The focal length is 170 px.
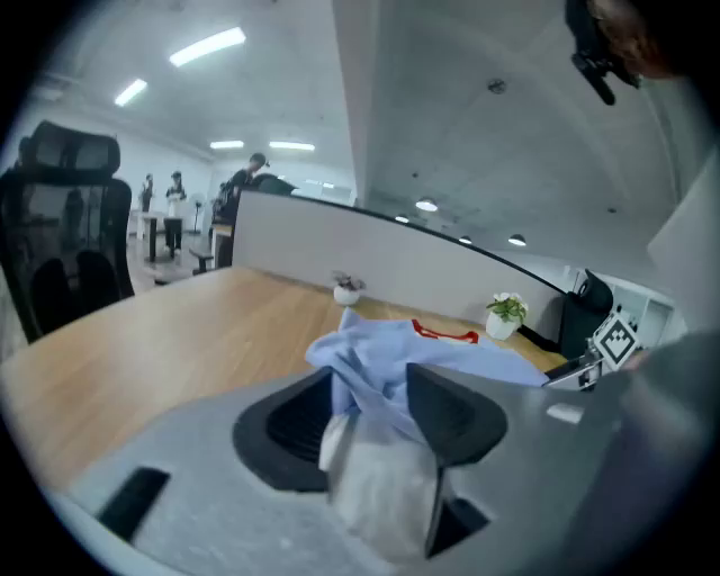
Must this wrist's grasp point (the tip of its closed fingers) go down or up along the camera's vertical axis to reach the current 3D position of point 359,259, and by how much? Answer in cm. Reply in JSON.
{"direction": "up", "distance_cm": 12.8}

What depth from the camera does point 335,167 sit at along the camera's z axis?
134.14 inches

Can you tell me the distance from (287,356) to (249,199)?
46.6 cm

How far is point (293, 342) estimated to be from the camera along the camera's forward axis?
21.4cm

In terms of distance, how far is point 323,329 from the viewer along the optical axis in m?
0.269

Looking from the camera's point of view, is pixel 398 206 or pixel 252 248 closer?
pixel 252 248

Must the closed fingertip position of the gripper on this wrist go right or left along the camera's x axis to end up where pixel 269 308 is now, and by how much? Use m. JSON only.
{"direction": "left", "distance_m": 0.173}

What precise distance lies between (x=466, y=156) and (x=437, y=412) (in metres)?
3.392

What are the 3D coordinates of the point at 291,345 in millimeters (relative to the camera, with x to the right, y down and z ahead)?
(-94, 78, 206)

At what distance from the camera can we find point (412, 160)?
2.691 metres

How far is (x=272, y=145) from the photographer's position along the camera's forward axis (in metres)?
2.858

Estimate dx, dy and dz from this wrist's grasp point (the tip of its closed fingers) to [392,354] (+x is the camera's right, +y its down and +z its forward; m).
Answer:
(0.033, 0.046, 0.124)

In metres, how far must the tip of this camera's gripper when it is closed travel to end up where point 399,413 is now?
0.078

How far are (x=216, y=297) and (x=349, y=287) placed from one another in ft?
0.860

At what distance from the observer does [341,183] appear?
11.677 feet

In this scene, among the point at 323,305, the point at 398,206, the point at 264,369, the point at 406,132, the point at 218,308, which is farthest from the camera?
the point at 398,206

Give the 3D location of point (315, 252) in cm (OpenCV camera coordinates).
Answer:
(-13.3, -9.3, 45.7)

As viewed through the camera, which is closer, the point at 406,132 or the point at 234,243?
the point at 234,243

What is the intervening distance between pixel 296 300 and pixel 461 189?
13.745 ft

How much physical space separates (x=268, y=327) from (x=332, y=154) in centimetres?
403.9

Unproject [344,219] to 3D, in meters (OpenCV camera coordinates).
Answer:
(-0.050, -0.177, 0.435)

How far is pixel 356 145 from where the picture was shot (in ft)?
5.578

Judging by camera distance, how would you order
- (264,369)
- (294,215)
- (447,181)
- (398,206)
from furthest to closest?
(398,206), (447,181), (294,215), (264,369)

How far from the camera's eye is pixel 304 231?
43.9 centimetres

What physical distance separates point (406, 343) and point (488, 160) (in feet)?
10.790

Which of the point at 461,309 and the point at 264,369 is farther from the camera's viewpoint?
the point at 461,309

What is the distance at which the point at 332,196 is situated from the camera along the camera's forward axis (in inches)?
146.90
